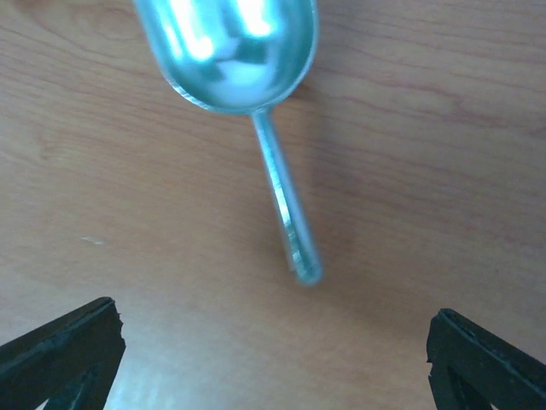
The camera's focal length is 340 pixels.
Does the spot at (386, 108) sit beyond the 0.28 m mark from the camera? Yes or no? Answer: No
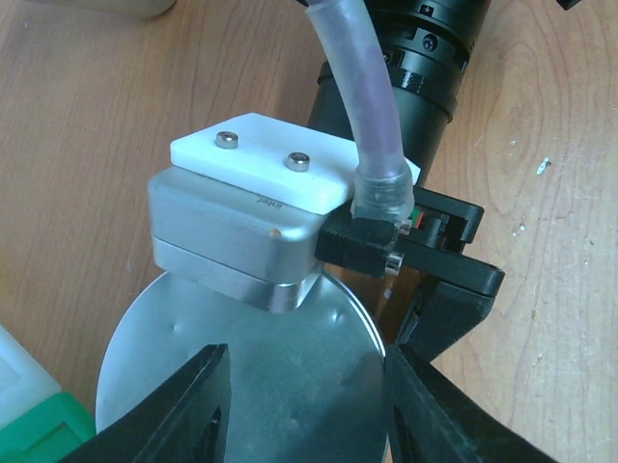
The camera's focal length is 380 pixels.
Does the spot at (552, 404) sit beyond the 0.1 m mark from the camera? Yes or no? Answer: Yes
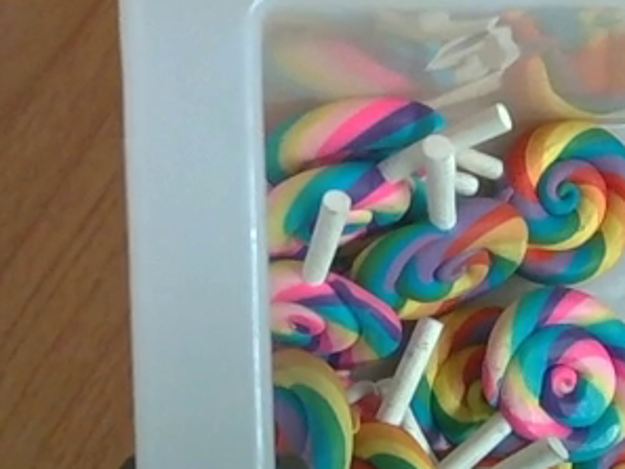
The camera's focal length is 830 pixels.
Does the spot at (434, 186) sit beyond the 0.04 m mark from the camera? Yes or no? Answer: Yes
